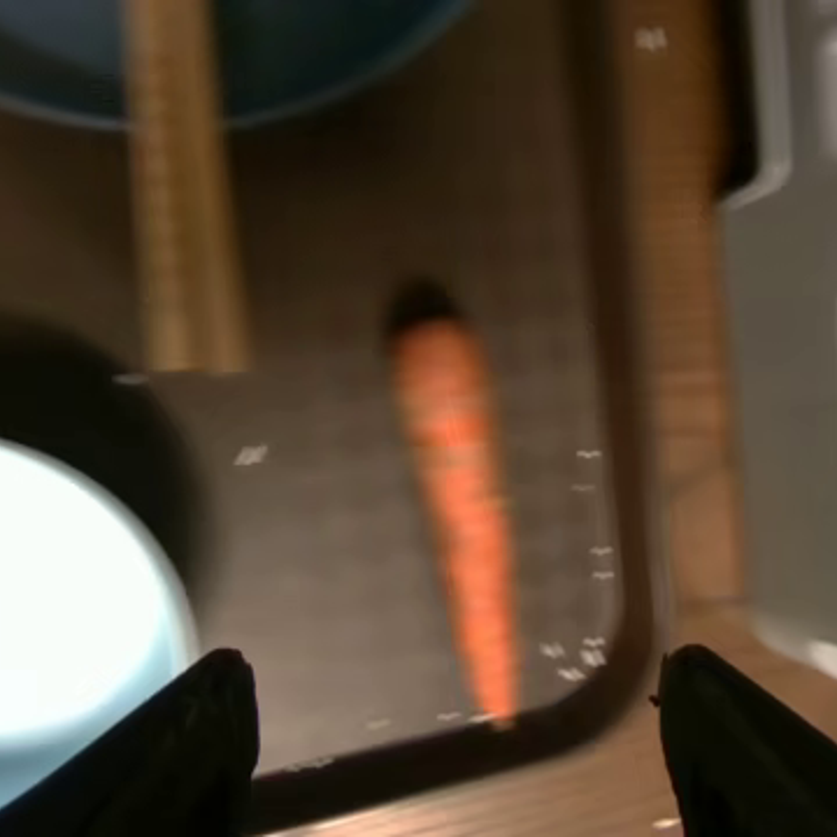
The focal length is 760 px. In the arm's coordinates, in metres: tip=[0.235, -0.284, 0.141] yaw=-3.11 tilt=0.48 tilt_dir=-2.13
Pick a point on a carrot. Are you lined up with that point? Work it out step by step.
Carrot: at (438, 356)
Where the gripper would land: (317, 498)
Gap right in the image ≈ 0.031 m
Gap up in the image ≈ 0.044 m
Image right, in the arm's axes = (cos(yaw), sin(yaw)) = (cos(-3.11), sin(-3.11)) = (-1.000, -0.032)
Image up, in the arm's axes = (-sin(yaw), cos(yaw)) = (0.032, -1.000)
Move = gap right × image right + gap up × image up = 0.031 × (-1.000, -0.032) + 0.044 × (0.032, -1.000) = (-0.030, -0.045) m
New position = tip + move = (0.235, -0.284) + (-0.030, -0.045) = (0.205, -0.329) m
Length of the move = √((-0.030)² + (-0.045)²) = 0.054 m
Lined up (within 0.02 m)? 0.054 ≥ 0.02, so no
